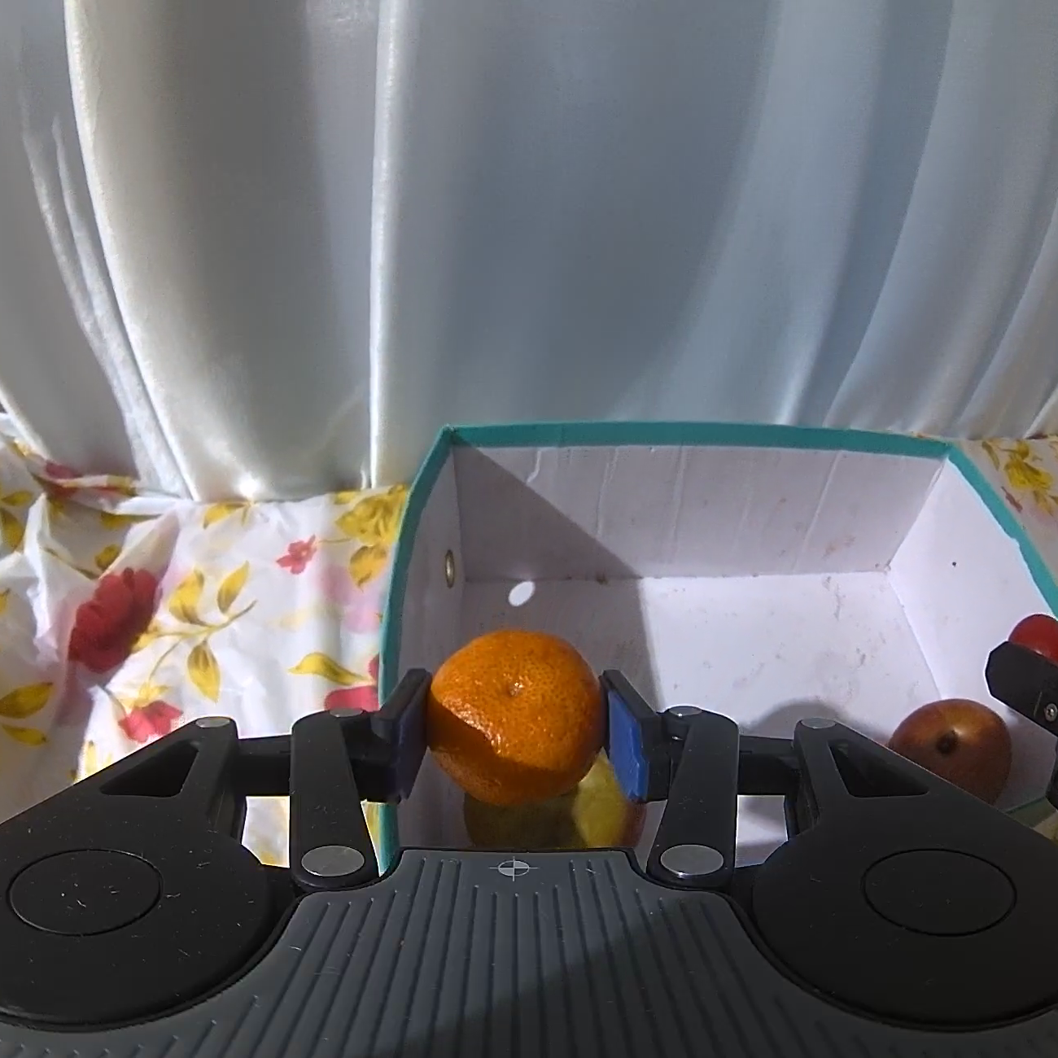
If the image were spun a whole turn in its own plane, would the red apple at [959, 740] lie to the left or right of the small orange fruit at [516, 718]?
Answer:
right
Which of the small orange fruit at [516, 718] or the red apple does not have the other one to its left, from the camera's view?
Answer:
the small orange fruit
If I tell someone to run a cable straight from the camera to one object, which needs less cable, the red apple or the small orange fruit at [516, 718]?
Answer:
the small orange fruit
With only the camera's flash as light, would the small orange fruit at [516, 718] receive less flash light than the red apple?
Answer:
no
